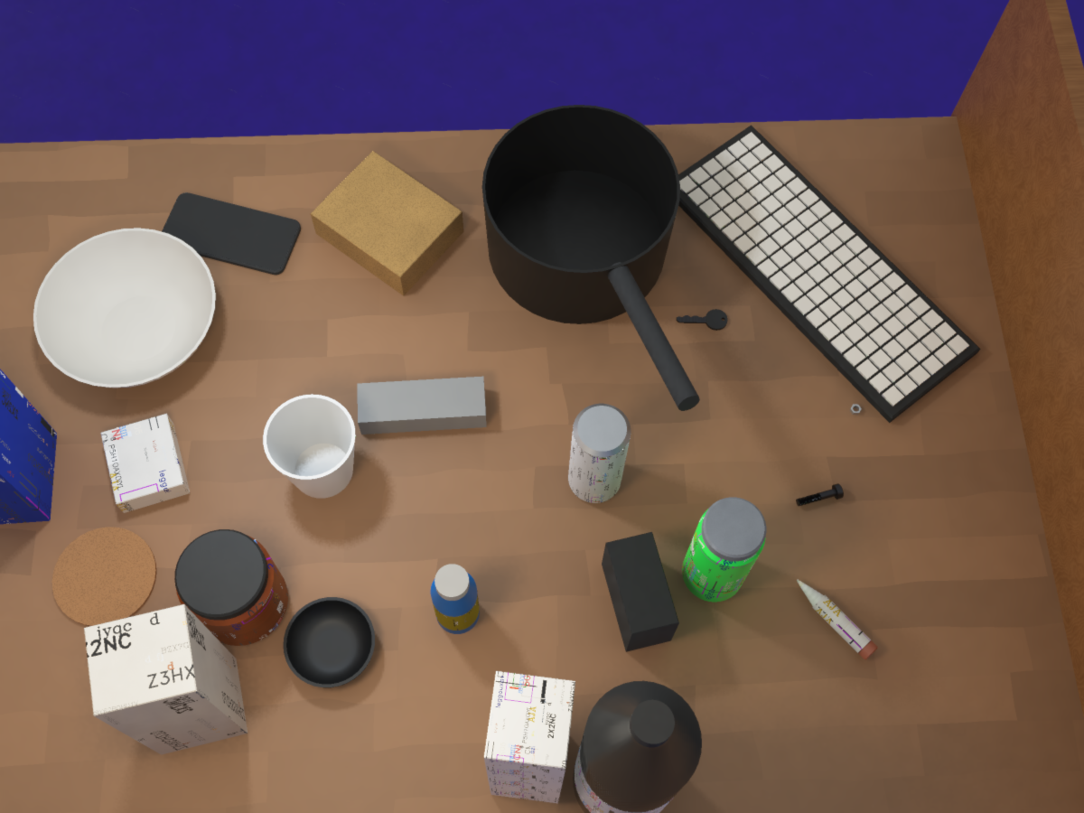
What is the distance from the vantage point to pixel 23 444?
1.193m

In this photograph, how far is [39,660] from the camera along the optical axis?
119.6cm

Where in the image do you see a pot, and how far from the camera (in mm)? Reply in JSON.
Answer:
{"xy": [585, 219], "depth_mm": 1394}

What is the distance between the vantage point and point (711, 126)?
1.450m

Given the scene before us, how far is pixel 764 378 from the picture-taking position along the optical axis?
132.4cm

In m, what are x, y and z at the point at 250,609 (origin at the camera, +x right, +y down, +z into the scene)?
(-0.259, 0.180, 1.130)

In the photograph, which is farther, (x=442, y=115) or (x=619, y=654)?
(x=442, y=115)

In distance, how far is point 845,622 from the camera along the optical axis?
120.4cm

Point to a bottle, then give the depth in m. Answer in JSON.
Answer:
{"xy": [455, 599], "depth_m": 1.119}

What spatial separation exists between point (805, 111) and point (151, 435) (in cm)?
156.0

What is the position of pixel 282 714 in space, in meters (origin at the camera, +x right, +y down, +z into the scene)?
(-0.241, 0.286, 1.179)

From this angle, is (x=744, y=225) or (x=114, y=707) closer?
(x=114, y=707)

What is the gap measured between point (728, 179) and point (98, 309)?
0.693 metres

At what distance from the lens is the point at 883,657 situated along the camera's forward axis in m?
1.209

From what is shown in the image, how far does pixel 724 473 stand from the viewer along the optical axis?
1281mm

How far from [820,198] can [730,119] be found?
1043 millimetres

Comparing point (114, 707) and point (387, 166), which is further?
point (387, 166)

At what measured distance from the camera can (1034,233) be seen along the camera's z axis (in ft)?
4.132

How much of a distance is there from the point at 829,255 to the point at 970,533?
33.0 centimetres
